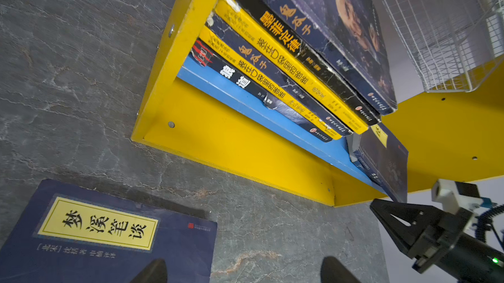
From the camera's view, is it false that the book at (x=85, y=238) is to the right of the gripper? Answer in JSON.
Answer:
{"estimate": "yes"}
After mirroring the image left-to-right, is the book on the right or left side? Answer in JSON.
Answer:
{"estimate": "right"}
